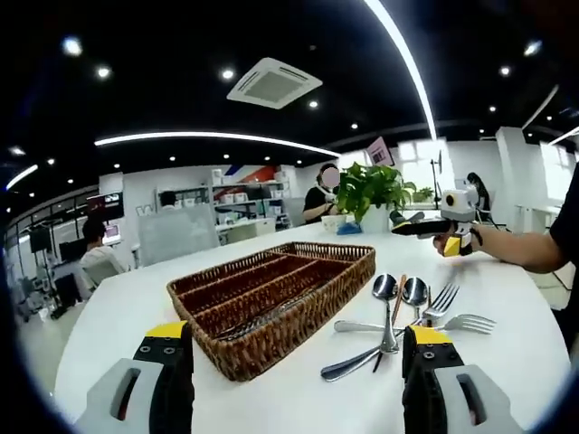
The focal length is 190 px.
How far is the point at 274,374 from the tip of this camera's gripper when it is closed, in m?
0.085

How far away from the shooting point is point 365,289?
29.0 centimetres

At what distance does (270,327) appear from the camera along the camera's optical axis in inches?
6.44

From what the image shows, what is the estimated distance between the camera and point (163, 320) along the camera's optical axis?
0.237 meters

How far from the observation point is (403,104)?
2354 millimetres

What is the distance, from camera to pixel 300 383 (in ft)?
0.417

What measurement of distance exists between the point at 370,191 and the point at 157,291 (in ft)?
2.528

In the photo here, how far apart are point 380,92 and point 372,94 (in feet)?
0.446

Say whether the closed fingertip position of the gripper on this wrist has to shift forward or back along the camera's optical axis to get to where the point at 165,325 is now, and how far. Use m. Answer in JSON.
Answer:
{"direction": "back", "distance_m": 0.043}

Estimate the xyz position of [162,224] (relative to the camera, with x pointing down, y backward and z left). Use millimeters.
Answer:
(-42, -799, 707)

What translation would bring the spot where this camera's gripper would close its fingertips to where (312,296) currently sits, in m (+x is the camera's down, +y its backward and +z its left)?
(0.022, -0.086, -0.017)

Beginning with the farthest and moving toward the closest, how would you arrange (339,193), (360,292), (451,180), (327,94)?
(451,180)
(327,94)
(339,193)
(360,292)

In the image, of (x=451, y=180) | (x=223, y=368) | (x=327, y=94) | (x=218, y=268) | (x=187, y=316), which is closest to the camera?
(x=223, y=368)

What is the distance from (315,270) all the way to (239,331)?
0.592 ft

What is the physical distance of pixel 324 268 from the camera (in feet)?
1.142

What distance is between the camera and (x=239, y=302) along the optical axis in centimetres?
23.3

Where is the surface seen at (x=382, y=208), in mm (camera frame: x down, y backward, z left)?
(-99, -721, -333)

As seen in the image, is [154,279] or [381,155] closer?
[154,279]

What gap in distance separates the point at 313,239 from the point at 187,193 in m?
3.622

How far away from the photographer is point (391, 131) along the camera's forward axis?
3327 millimetres

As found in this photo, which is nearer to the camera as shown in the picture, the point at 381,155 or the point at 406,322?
the point at 406,322

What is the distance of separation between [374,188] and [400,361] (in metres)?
0.658

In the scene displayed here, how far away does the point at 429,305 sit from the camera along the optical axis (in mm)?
200

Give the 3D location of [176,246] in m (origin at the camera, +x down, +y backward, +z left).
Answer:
(0.070, -0.835, 0.631)

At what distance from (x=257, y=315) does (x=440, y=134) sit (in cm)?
461.2

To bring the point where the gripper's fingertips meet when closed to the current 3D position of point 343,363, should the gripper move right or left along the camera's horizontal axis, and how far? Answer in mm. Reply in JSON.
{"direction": "right", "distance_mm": 43}

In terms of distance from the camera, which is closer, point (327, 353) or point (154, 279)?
point (327, 353)
